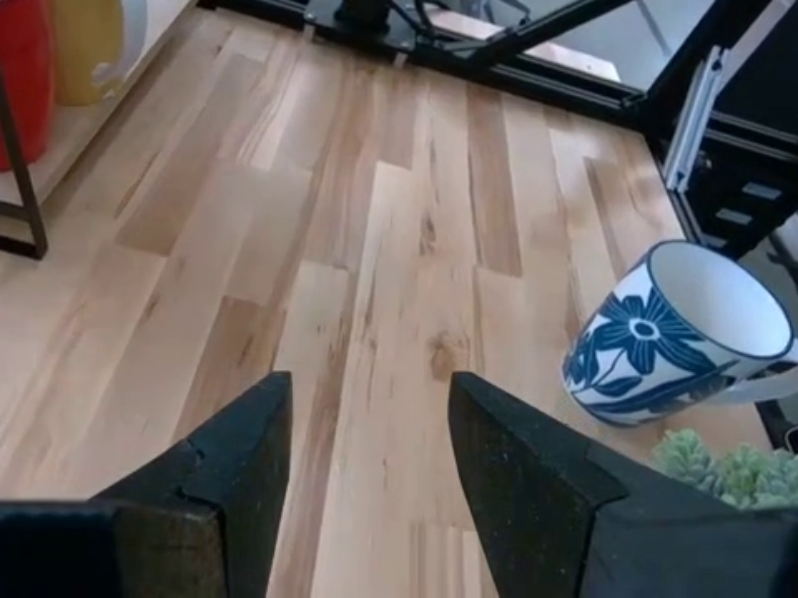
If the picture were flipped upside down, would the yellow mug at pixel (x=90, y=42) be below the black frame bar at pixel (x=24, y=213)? Yes.
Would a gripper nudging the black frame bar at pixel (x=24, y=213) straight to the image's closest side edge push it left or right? Left.
